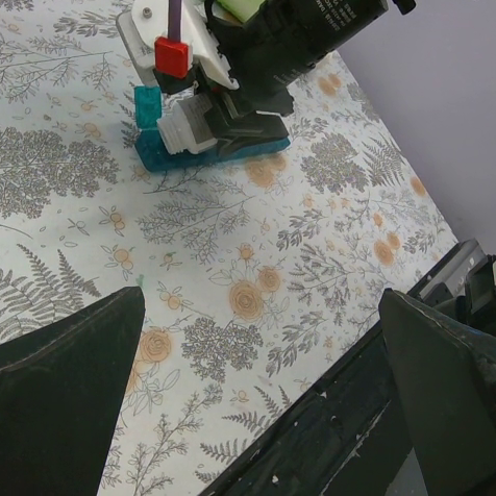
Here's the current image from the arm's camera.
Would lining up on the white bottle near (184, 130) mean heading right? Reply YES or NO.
NO.
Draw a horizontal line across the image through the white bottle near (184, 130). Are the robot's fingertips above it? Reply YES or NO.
NO.
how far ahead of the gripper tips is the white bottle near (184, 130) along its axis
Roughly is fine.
24 centimeters.
